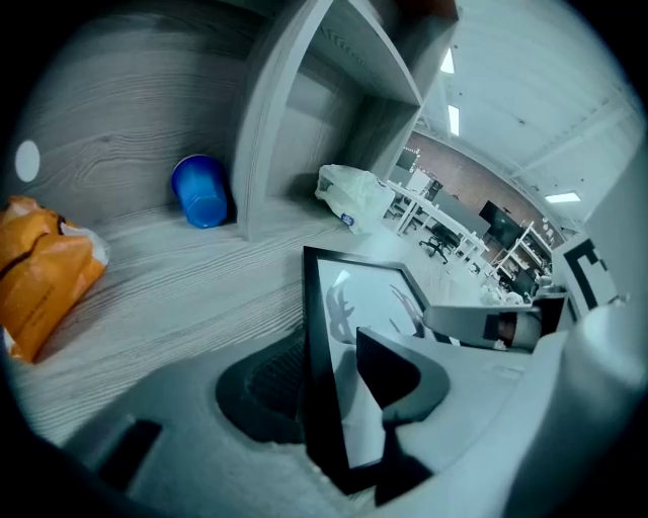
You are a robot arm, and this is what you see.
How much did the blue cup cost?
Can't tell from the photo.

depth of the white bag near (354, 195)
24.2 centimetres.

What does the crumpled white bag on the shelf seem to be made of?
It seems to be made of thin plastic.

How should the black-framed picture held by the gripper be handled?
Grip it firmly but gently by its frame and avoid knocking it against the shelf.

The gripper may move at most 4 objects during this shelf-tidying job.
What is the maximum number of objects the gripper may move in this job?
The gripper may move at most 4 objects.

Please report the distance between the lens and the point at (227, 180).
17.3 centimetres.

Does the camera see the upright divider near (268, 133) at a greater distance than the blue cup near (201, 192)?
No.

